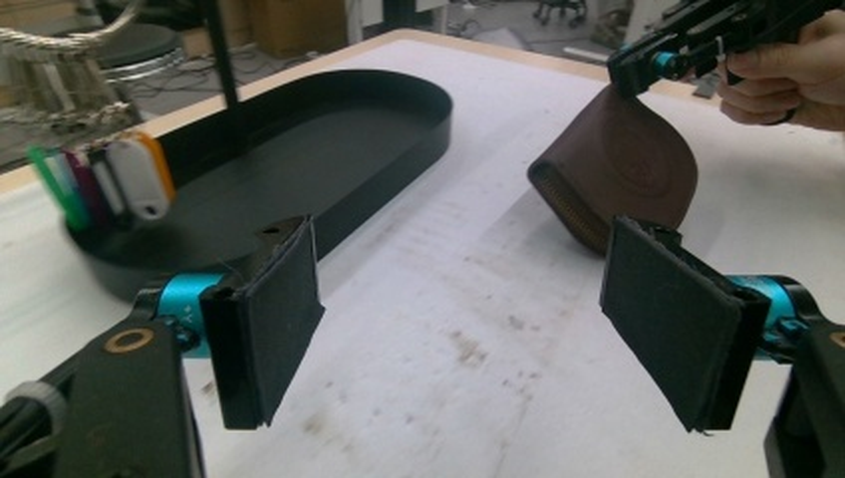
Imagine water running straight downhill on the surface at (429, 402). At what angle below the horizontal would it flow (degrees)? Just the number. 0
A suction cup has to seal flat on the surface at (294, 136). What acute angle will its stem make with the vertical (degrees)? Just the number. 2
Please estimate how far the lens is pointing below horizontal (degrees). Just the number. 40
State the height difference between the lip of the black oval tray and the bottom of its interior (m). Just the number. 0.028
